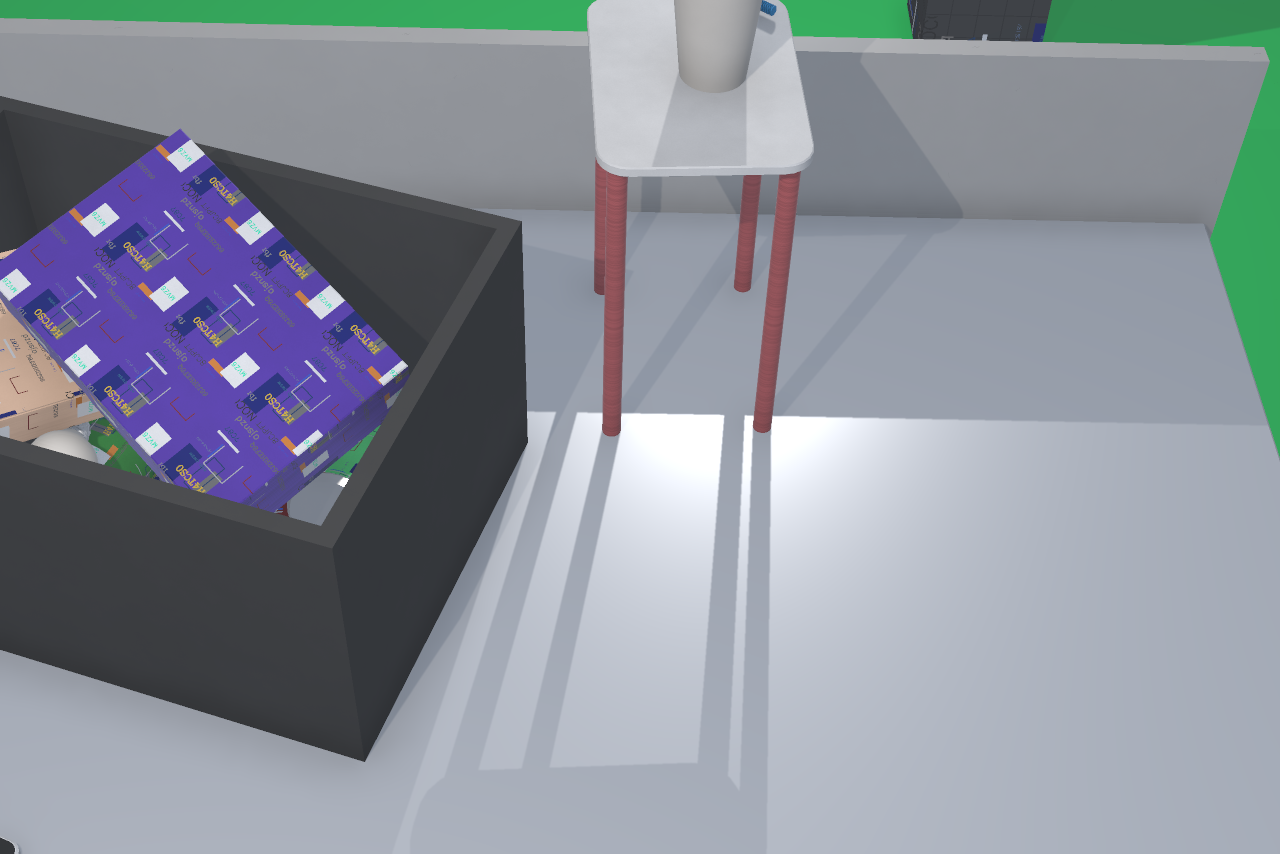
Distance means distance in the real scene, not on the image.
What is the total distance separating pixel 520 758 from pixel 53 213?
0.542 meters

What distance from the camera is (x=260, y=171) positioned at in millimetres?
1252

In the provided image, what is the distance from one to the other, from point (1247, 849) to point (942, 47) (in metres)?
0.664

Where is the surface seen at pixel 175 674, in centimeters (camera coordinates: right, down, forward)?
(-30.3, 16.1, 118.8)

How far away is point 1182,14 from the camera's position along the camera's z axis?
298.7 centimetres

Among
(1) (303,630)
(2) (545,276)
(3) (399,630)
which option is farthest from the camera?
(2) (545,276)

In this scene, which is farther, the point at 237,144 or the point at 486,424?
the point at 237,144

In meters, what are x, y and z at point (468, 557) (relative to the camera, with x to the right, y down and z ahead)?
(-0.123, 0.093, 1.306)

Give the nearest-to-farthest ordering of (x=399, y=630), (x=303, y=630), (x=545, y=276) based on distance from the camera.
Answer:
(x=303, y=630), (x=399, y=630), (x=545, y=276)

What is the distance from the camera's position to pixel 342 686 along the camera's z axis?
44.52 inches

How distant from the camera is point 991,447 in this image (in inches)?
54.90

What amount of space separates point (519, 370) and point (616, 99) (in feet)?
0.685

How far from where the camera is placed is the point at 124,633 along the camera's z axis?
1.172 metres

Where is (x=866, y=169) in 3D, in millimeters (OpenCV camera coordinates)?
(192, -218, 1543)

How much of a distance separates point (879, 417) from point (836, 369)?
0.195 ft

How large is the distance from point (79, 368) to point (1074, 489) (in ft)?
2.359

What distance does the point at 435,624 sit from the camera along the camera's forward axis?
1266mm

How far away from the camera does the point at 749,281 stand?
4.921 feet

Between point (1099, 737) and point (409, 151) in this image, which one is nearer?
point (1099, 737)

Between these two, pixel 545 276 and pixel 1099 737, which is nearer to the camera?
pixel 1099 737

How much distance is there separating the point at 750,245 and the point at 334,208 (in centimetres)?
36.8

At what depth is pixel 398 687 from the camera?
122.0cm

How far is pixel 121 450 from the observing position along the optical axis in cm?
122.9
